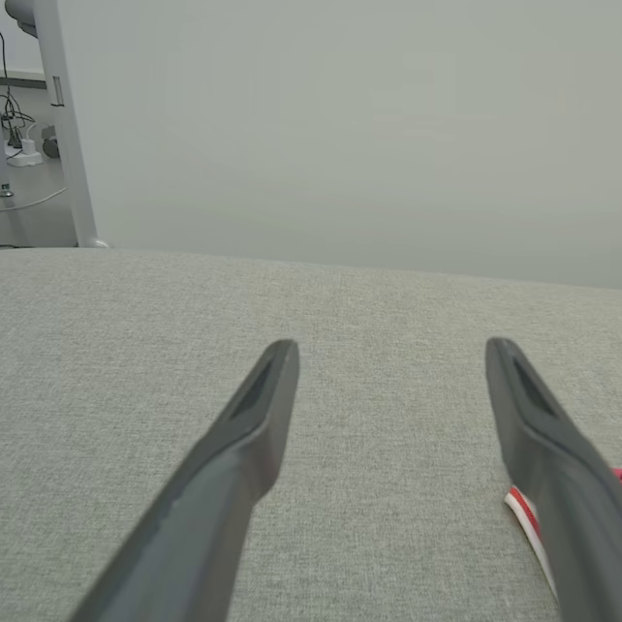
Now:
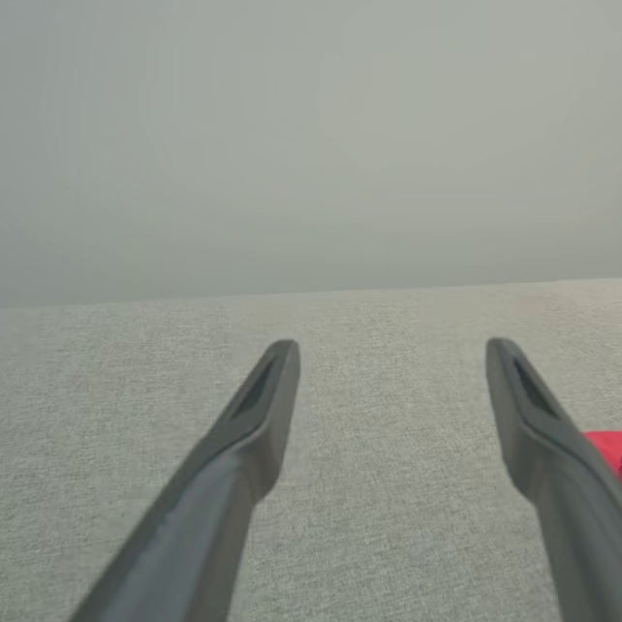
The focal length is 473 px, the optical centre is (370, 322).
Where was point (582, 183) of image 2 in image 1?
out of view
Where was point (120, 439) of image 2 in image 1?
[320, 375]
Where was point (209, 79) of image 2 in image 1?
[390, 63]
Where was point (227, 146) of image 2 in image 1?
[394, 128]
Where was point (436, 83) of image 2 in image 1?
[610, 81]
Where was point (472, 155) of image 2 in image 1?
out of view
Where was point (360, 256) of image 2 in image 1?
[500, 248]
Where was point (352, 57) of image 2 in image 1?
[529, 49]
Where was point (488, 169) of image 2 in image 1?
out of view
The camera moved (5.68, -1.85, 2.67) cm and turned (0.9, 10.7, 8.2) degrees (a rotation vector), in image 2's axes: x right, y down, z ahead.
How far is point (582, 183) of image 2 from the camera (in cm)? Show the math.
Same point in image 1: out of view, so can't triangulate
Estimated depth ~ 73.8 cm
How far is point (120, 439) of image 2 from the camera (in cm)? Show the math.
Same point in image 1: (320, 375)
Lens distortion: small
With the camera's turn undone = (320, 375) rotated by (-0.9, -10.7, -8.2) degrees = (237, 398)
Shift in x = 237 - 120 = 117 px
Pixels from centre = 237 - 370 = -133 px
Depth = (focal length * move right - pixels from centre * move ahead) / shift = (473 * 5.68 - (-133) * 2.67) / 117 = (2686.64 - (-355.11)) / 117 = 3041.75 / 117 = 26.0 cm
